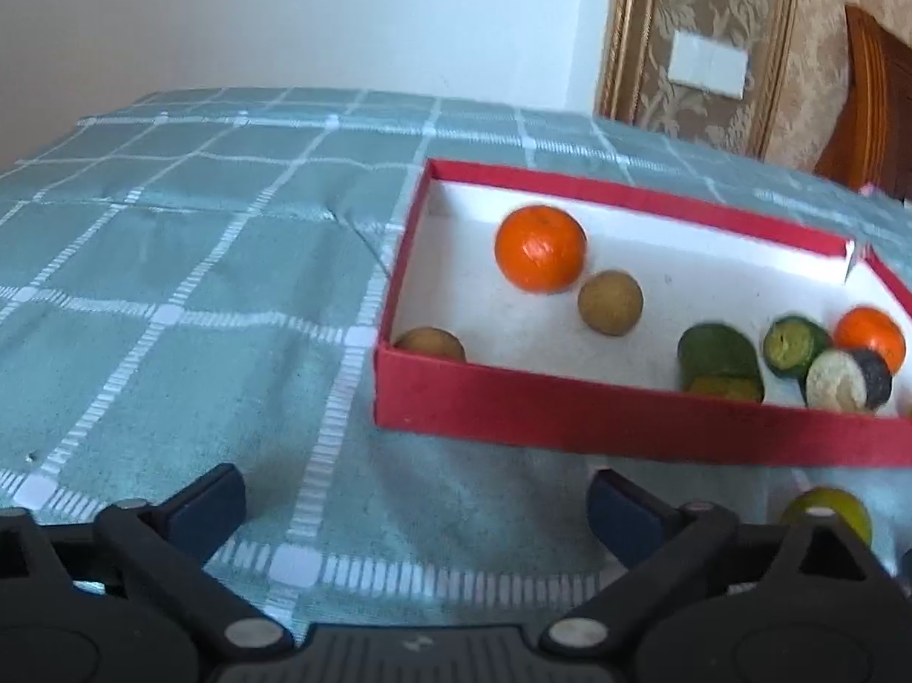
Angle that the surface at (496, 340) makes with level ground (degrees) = 1
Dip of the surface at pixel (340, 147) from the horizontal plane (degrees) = 0
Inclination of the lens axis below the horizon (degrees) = 36
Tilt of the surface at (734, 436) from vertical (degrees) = 6
